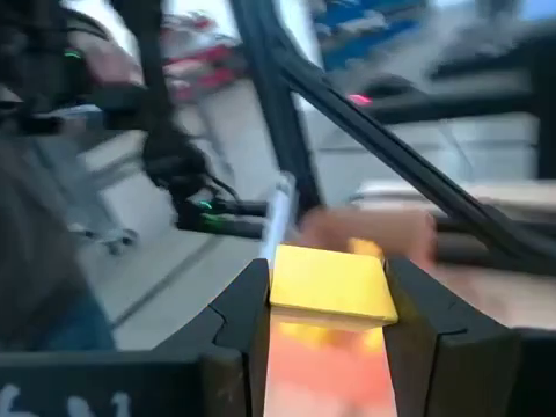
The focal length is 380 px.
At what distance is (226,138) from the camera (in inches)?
96.00

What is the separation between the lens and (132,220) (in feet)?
7.10

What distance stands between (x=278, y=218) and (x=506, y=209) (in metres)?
0.27

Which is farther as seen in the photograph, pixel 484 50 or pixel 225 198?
pixel 484 50

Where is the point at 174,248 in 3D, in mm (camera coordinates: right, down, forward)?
(-541, 208, 1963)

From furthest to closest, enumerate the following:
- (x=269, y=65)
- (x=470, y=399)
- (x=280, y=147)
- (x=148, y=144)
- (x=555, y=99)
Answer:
(x=555, y=99)
(x=148, y=144)
(x=280, y=147)
(x=269, y=65)
(x=470, y=399)

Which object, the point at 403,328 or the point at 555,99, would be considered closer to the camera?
the point at 403,328

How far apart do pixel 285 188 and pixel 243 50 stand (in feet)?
0.43

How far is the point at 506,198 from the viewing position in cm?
45.1

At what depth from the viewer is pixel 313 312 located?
8.6cm

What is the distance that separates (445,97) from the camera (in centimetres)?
73.6

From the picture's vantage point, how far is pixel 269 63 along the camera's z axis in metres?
0.31

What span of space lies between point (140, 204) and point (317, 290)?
224.7 centimetres

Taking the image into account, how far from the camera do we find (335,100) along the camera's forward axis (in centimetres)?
31.3

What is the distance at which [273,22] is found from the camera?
295 millimetres

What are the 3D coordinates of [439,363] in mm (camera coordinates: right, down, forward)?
(26, 25, 61)

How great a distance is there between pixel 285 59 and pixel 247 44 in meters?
0.03

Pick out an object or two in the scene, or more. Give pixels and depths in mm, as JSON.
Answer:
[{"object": "yellow block", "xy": [331, 284], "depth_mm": 91}]
